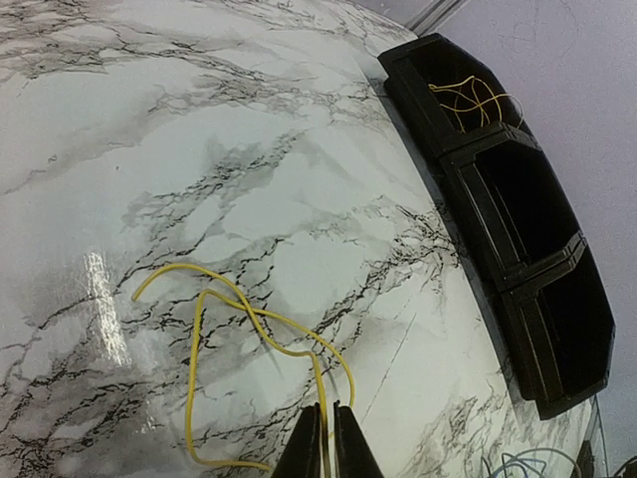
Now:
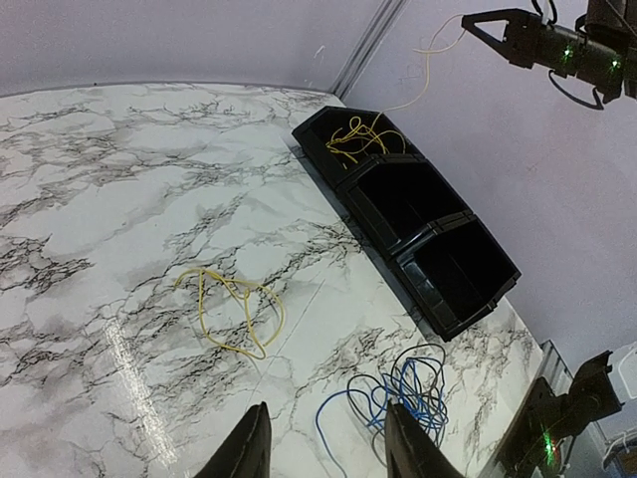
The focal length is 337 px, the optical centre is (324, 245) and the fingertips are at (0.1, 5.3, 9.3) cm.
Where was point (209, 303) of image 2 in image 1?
[211, 367]
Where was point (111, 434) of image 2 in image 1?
out of view
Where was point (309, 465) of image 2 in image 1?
out of view
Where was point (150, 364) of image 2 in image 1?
out of view
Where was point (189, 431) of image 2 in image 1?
out of view
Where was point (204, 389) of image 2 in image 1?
out of view
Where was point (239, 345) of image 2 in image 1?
[267, 458]
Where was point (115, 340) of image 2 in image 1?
[5, 442]
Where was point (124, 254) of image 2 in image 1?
[38, 231]
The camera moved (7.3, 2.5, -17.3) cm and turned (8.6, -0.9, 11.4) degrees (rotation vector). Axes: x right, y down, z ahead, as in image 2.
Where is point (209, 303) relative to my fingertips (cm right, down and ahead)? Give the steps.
Same point in image 1: (211, 367)
Lens distortion: noticeable, but triangulation still works here
With the camera's turn undone = (211, 367) rotated by (-8.6, 0.9, -11.4) degrees = (242, 448)
Disparity in y = 448 - 303 = 145 px
Pixels from centre = 448 - 245 = 203 px
Depth = (focal length * move down - pixels from centre * move ahead) / disparity = (337 * 2.5 - 203 * (-17.3)) / 145 = (842.5 - (-3511.9)) / 145 = 4354.4 / 145 = 30.0 cm
Right of the camera ~ -10.8 cm
Down from the camera ~ 5.4 cm
Offset = (right, down, depth) - fingertips = (-10.8, 5.4, 30.0) - (0.1, 5.3, 9.3) = (-10.9, 0.1, 20.7) cm
Between the fingers? no
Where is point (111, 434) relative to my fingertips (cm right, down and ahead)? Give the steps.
Same point in image 1: out of view, so can't triangulate
Estimated depth ~ 18.5 cm
Right of the camera ~ -15.6 cm
Down from the camera ~ 13.8 cm
Offset = (right, down, depth) - fingertips = (-15.6, 13.8, 18.5) - (0.1, 5.3, 9.3) = (-15.7, 8.5, 9.2) cm
Between the fingers? no
